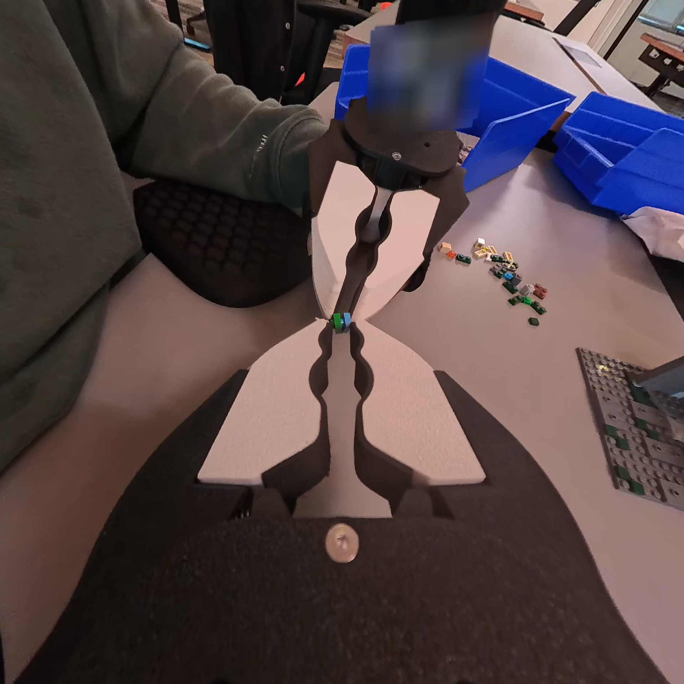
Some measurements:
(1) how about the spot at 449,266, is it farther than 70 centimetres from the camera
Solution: no
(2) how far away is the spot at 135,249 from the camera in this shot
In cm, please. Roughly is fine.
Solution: approximately 22 centimetres
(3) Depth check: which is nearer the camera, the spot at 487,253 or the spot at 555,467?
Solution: the spot at 555,467
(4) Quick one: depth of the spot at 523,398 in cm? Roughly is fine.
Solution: approximately 24 centimetres
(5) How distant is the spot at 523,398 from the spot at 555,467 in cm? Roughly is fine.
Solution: approximately 5 centimetres
